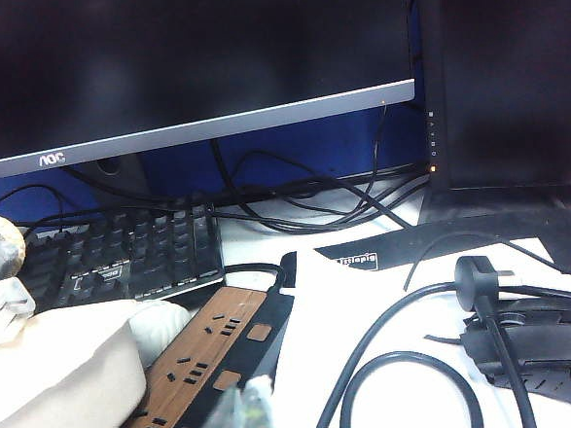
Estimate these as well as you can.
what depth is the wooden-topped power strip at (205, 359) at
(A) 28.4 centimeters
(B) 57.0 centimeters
A

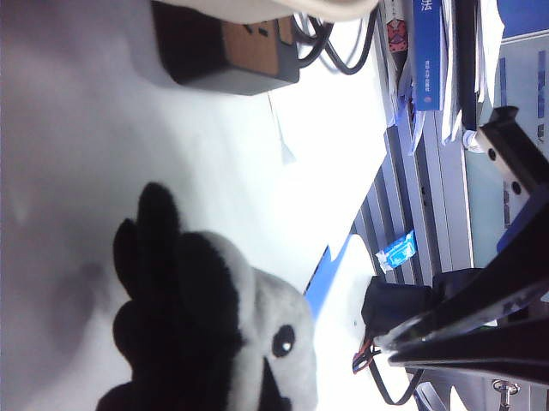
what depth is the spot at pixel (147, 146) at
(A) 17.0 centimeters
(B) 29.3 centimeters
A

